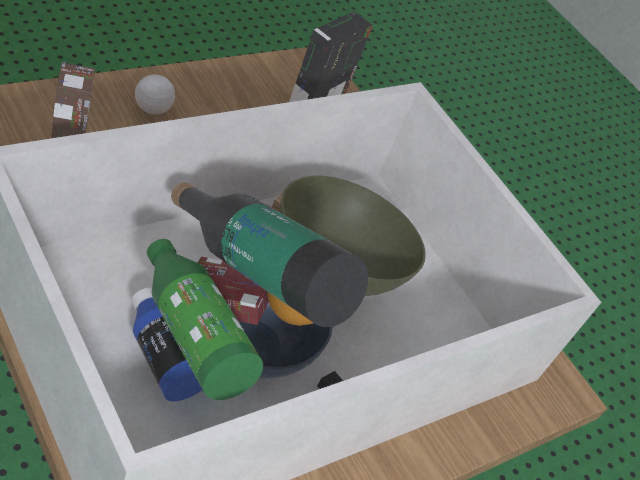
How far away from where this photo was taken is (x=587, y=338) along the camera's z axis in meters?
2.658

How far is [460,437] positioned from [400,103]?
0.459m

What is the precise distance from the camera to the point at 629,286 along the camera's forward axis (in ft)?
9.383

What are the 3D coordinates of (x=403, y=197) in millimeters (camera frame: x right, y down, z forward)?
(122, -62, 1357)

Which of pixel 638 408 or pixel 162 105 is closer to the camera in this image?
pixel 162 105

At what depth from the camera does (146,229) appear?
119.5cm

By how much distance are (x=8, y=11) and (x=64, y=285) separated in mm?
2038

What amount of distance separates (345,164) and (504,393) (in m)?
0.390

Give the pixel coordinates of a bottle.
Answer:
[279, 254]

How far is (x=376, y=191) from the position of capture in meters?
1.371

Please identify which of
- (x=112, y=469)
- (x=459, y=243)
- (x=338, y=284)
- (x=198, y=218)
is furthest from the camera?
(x=459, y=243)

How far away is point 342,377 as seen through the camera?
112.9 centimetres

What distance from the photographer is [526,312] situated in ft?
3.907

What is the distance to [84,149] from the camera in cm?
103.8

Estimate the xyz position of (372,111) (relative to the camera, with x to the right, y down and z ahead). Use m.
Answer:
(0.071, -0.175, 1.263)

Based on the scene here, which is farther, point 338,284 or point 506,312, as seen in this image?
point 506,312

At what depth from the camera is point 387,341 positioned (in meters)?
1.187

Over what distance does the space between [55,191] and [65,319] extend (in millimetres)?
243
